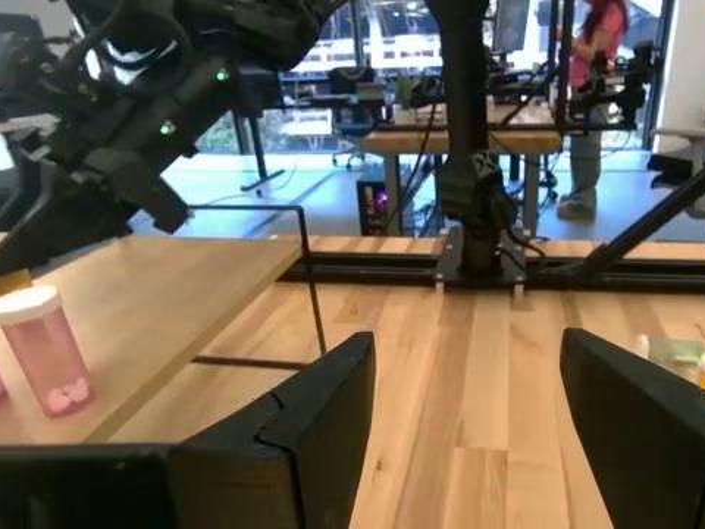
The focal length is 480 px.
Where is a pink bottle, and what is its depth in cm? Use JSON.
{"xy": [25, 310], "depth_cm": 21.9}
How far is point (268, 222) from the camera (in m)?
3.33
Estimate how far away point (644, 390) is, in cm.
7.3
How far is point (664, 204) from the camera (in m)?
0.59
